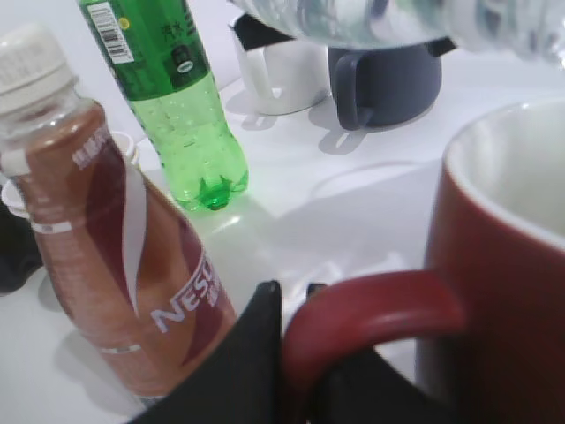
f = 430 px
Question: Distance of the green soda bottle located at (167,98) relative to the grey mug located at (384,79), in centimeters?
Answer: 15.7 centimeters

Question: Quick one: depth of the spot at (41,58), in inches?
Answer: 4.7 inches

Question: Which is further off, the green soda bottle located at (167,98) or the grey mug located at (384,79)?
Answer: the grey mug

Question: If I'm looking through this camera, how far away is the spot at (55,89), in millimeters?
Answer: 124 millimeters

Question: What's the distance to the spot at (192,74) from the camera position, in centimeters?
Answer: 26.4 centimeters

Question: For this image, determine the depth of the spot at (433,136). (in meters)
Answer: 0.321 meters

